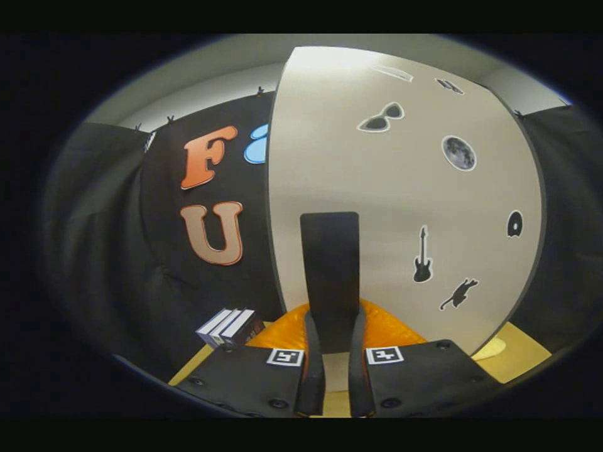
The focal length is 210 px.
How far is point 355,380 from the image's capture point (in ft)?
0.18

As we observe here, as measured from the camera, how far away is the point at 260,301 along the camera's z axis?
0.78 metres

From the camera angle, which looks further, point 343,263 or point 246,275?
point 246,275

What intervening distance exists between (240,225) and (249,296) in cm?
33.3

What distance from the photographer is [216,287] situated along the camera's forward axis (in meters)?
0.81

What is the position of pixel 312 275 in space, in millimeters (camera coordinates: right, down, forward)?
(6, 32, 113)

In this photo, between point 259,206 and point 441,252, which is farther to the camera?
point 259,206

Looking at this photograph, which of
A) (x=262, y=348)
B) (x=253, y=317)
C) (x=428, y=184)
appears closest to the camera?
(x=262, y=348)

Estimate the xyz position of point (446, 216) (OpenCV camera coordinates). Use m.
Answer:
(0.134, -0.011, 0.157)

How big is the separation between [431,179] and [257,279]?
73.2 centimetres

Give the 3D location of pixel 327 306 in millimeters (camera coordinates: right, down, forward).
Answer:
(14, 55, 114)

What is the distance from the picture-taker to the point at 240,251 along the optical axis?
0.76m

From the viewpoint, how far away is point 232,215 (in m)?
0.75

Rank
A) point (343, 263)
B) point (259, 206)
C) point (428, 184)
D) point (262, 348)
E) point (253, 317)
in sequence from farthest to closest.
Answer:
point (259, 206)
point (253, 317)
point (428, 184)
point (343, 263)
point (262, 348)

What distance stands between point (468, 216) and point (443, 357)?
17.0 centimetres

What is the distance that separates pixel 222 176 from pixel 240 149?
13.8cm

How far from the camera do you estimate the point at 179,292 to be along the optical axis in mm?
860

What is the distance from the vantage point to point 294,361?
6.6cm

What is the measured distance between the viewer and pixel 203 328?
42.9 cm

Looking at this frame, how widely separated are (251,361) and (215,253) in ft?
2.61

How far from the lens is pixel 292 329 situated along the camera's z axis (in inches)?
3.94

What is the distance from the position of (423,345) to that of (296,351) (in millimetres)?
56

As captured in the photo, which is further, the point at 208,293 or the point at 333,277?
the point at 208,293
